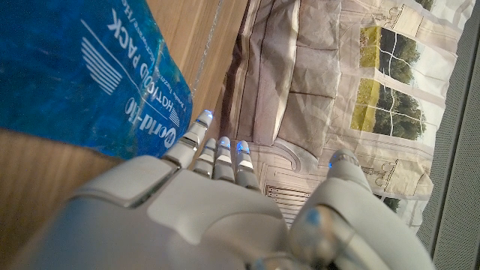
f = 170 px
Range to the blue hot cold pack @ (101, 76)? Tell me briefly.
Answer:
Estimated at 10.5cm.
